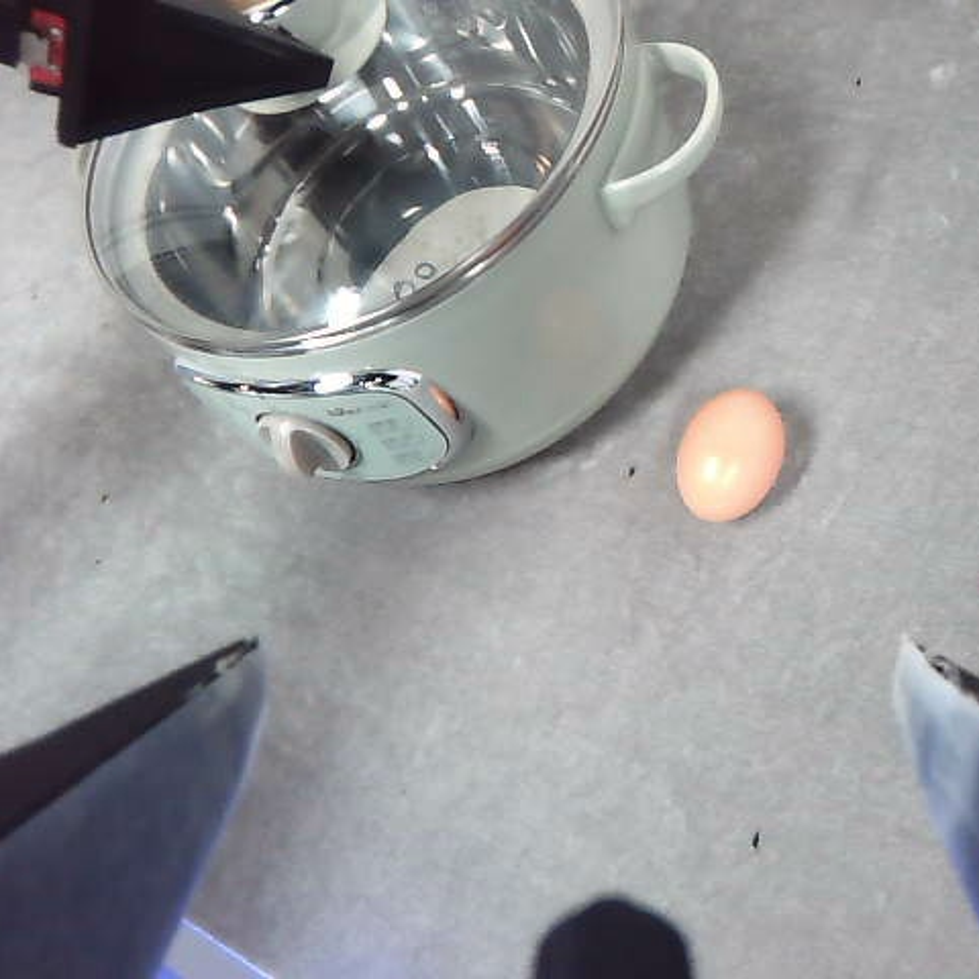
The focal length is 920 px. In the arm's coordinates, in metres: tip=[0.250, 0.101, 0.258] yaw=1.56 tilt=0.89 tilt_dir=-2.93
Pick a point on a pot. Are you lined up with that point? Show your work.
Pot: at (525, 308)
Spot straight below the gripper: (767, 858)
Error right in the picture ~ -0.063 m
Error up in the picture ~ 0.176 m
Picture right, in the arm's axes = (cos(yaw), sin(yaw)) = (cos(1.56), sin(1.56)) = (0.011, 1.000)
Picture up, in the arm's axes = (-sin(yaw), cos(yaw)) = (-1.000, 0.011)
Move = error right * picture right + error up * picture up = -0.063 * (0.011, 1.000) + 0.176 * (-1.000, 0.011) = (-0.177, -0.061) m
New position = tip + move = (0.250, 0.101) + (-0.177, -0.061) = (0.073, 0.040) m
Length of the move = sqrt((-0.177)**2 + (-0.061)**2) = 0.187 m
Lined up (within 0.02 m)? 0.187 >= 0.02, so no
